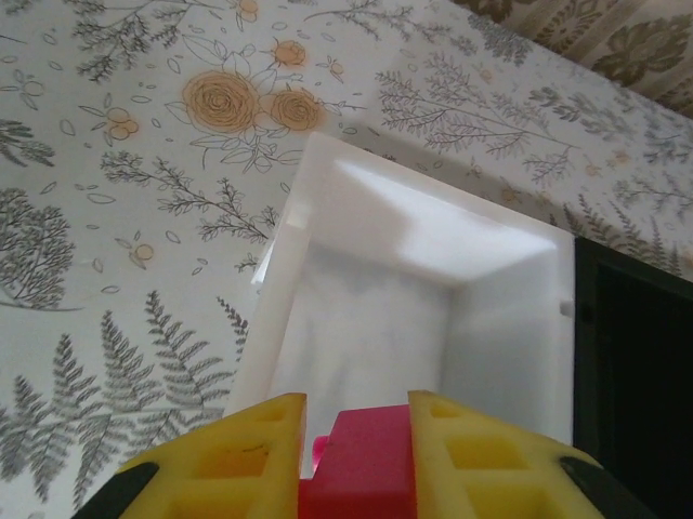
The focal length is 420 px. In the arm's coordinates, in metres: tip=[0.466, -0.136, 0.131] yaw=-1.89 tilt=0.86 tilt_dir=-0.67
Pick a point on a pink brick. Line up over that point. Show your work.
Pink brick: pixel (366, 465)
Going straight down, the gripper lands at: (346, 414)
Offset right in the picture ≈ -0.001 m
Offset up in the picture ≈ -0.009 m
Picture right, in the arm's axes = (cos(yaw), sin(yaw)) = (cos(-1.89), sin(-1.89)) = (-0.314, -0.949)
Picture up, in the arm's axes = (-sin(yaw), cos(yaw)) = (0.949, -0.314)
Move = offset right * picture right + offset up * picture up = -0.001 * (-0.314, -0.949) + (-0.009) * (0.949, -0.314) = (-0.008, 0.004) m
Goal = tip + move = (0.466, -0.136) + (-0.008, 0.004) = (0.458, -0.132) m
Length of the move = sqrt((-0.008)^2 + 0.004^2) = 0.009 m
Lined up to begin with (within 0.02 m)? 0.009 < 0.02, so yes
